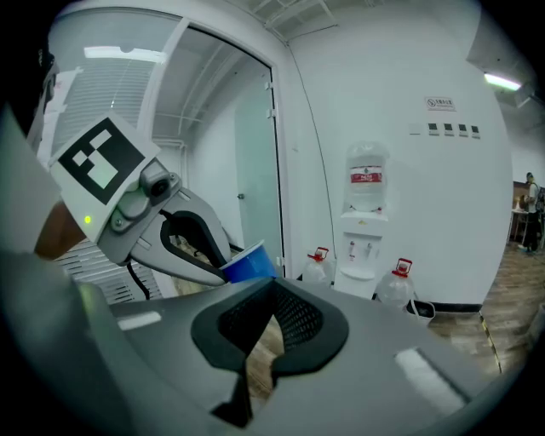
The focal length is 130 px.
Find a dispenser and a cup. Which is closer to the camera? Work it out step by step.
Dispenser: at (364, 224), depth: about 69.3 cm
Cup: at (251, 264), depth: about 13.1 cm
Depths: 13.1 < 69.3
Answer: cup
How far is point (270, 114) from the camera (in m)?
0.999
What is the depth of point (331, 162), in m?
1.012
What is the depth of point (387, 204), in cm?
70.6
